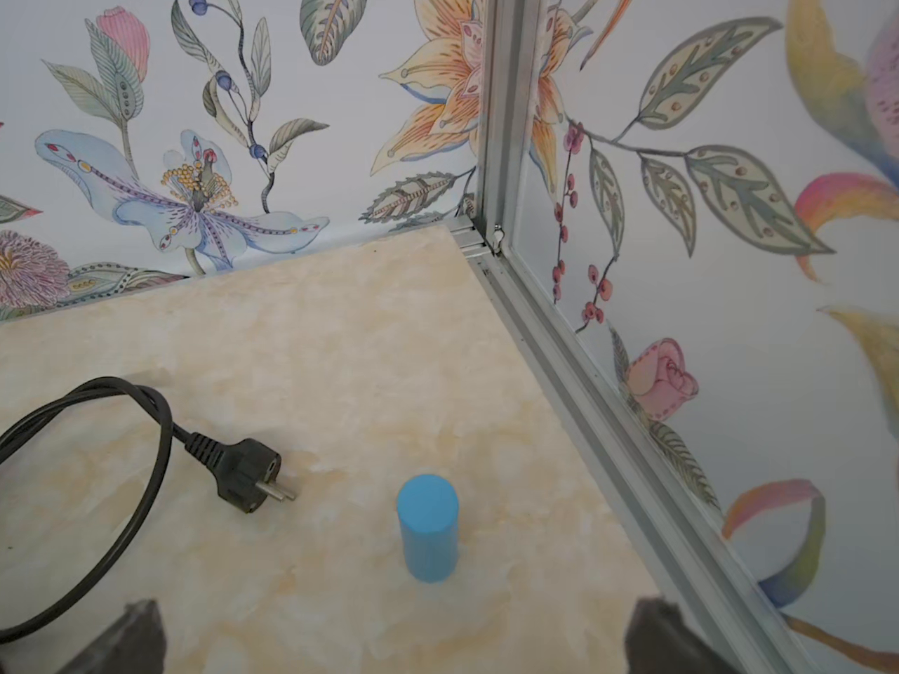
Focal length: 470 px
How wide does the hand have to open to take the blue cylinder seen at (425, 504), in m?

0.027 metres

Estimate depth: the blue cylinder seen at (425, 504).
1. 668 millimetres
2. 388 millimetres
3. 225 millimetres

3

